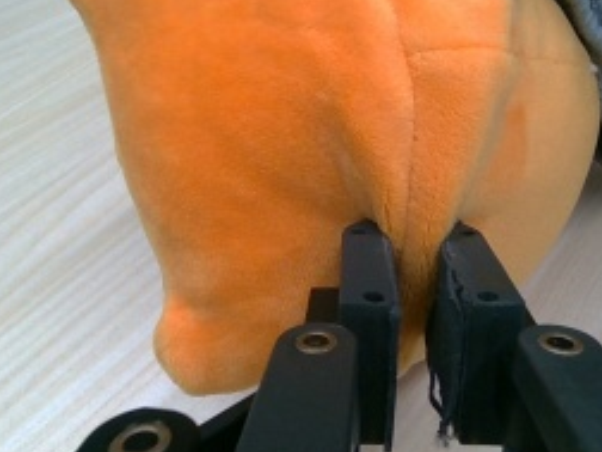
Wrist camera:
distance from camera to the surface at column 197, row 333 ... 5in
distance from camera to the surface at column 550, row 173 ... 4in
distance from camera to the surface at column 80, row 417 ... 7in
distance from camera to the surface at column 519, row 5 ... 4in
